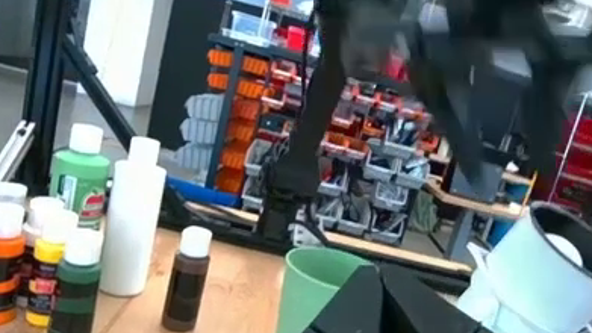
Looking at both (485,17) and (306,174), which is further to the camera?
(306,174)

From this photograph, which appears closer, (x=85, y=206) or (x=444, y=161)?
(x=85, y=206)

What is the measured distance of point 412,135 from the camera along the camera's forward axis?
226.5 cm

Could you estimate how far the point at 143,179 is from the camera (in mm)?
496

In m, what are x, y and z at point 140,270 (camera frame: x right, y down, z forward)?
(-0.161, 0.109, 0.519)

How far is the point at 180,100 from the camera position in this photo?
3.77 m

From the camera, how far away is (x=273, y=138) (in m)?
2.46

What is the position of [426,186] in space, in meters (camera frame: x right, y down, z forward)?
(0.615, 0.097, 2.286)

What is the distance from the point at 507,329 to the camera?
1.379ft

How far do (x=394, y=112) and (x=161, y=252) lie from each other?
1749 millimetres

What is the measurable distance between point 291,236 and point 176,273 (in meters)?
0.32

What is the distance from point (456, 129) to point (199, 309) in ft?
1.18

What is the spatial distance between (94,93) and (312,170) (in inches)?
12.72

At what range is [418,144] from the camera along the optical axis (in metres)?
2.28

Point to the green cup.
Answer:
(318, 303)

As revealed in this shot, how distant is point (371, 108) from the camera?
7.386 ft

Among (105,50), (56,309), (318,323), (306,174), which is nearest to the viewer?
(318,323)

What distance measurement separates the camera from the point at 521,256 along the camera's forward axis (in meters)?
0.41
